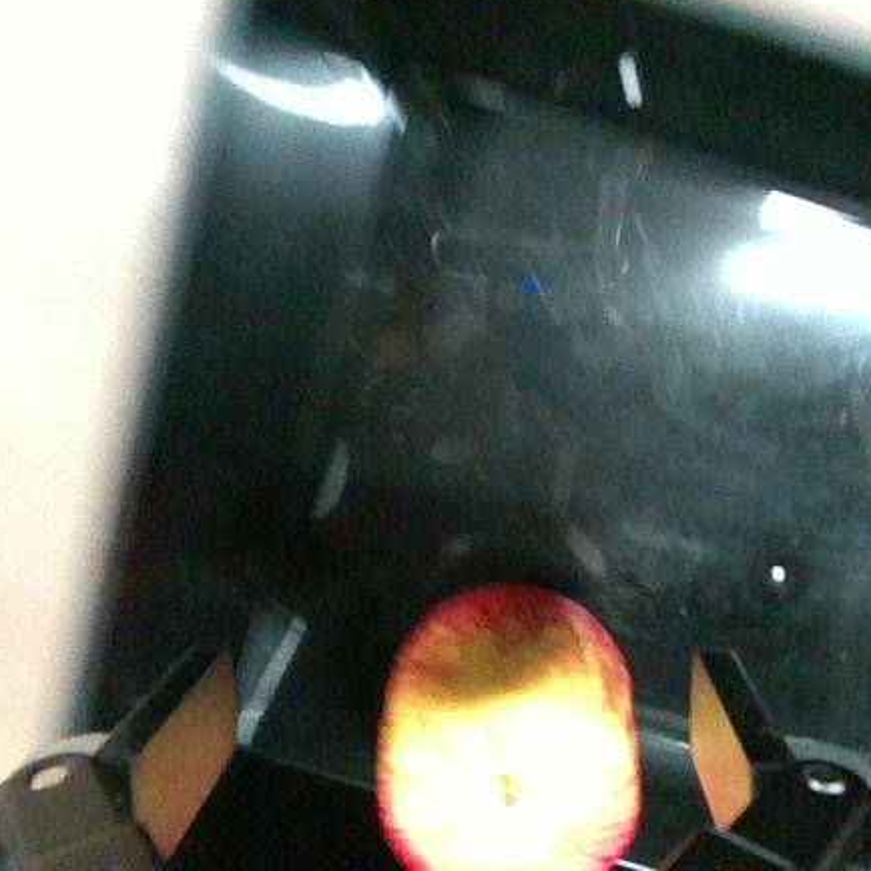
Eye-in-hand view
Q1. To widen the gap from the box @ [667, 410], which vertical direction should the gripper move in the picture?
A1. Down.

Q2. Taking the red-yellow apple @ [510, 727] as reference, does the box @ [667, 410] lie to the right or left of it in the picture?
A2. Right.

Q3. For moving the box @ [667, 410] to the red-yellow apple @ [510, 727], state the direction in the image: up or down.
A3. Down.

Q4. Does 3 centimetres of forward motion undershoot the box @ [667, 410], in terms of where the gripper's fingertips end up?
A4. Yep.

